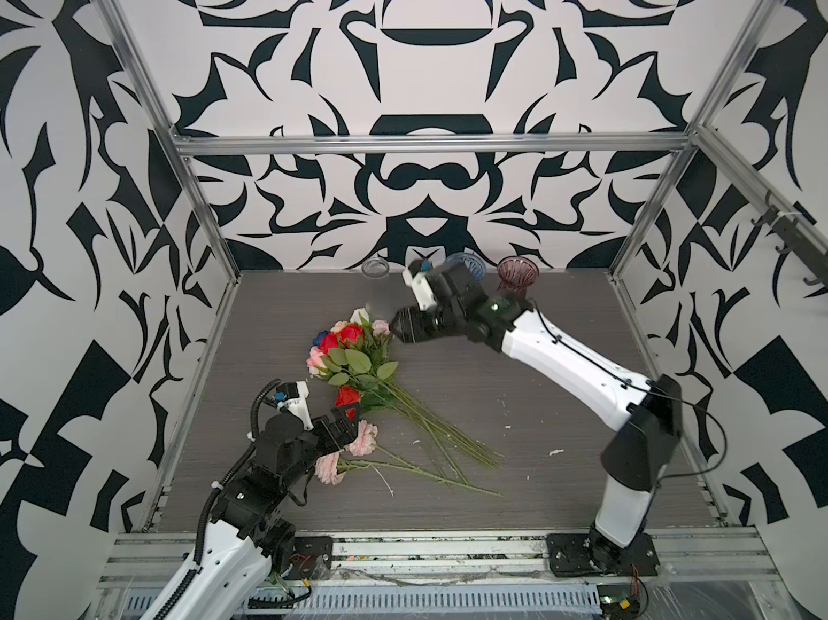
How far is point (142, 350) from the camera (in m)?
0.875
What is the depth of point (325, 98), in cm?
89.7
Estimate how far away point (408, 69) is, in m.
0.848
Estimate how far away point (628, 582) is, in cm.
73.2
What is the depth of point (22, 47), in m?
0.599
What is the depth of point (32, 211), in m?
0.608
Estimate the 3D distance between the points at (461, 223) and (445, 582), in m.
0.868
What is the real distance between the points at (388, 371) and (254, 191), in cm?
60.7
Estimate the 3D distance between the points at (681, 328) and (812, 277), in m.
0.379
